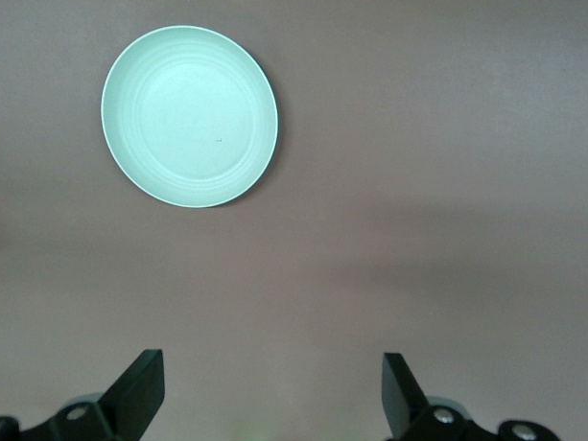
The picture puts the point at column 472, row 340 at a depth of 58.9 centimeters.
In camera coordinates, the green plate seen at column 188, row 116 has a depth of 50.0 centimeters.
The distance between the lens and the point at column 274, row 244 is 55.0 centimeters.
